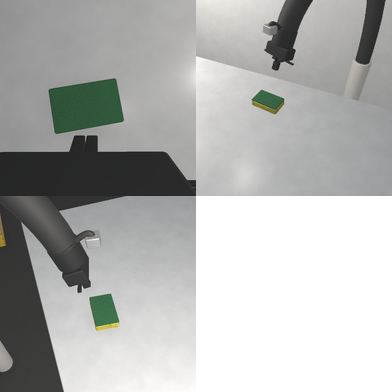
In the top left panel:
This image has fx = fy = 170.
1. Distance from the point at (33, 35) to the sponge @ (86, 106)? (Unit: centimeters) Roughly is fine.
I'd say 15 cm.
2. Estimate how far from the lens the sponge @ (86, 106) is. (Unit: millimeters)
The sponge @ (86, 106) sits about 247 mm away.
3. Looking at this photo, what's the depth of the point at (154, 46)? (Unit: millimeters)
Looks like 295 mm.
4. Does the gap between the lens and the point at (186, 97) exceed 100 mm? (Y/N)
Y
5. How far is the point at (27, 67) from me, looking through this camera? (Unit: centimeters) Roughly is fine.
Maybe 28 cm.
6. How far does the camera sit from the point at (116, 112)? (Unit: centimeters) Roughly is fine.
25 cm.
